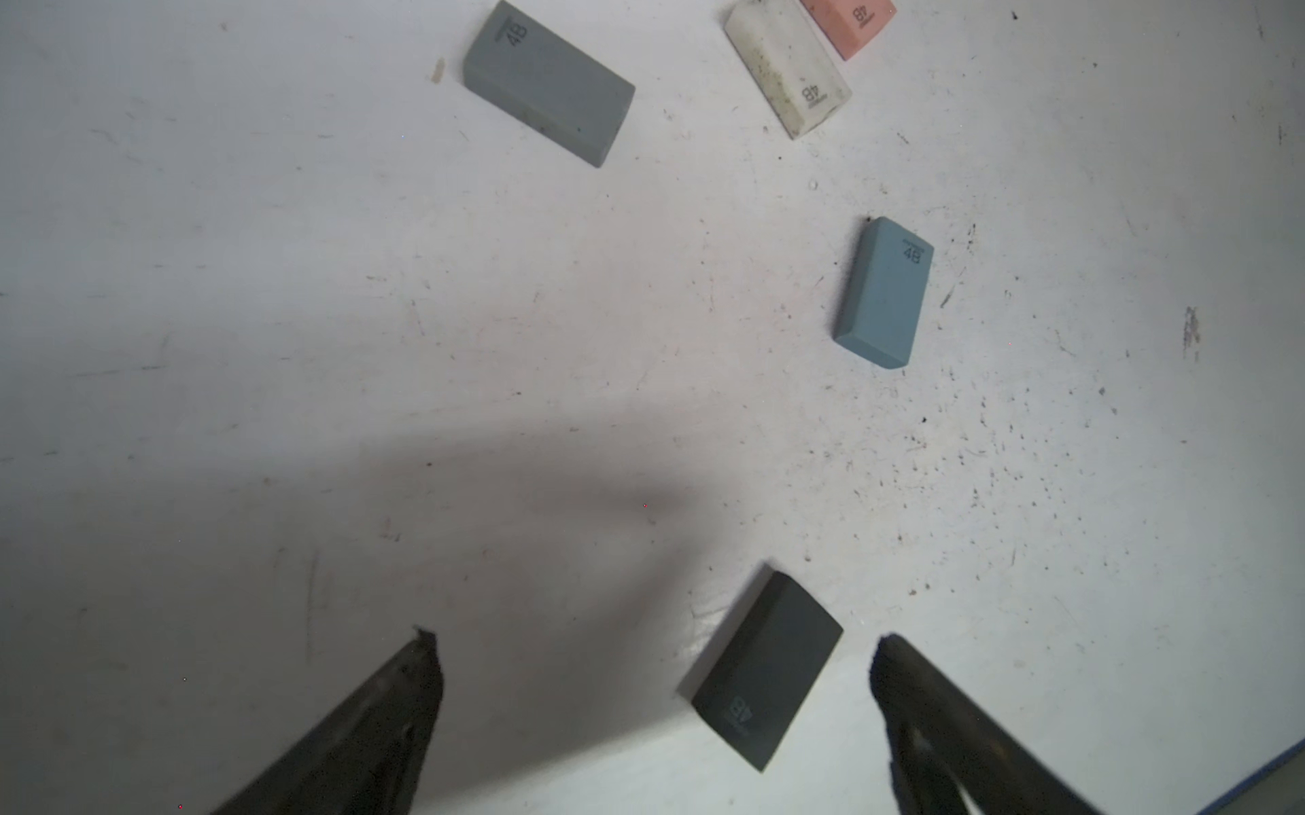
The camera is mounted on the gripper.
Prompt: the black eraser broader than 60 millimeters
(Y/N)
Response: N

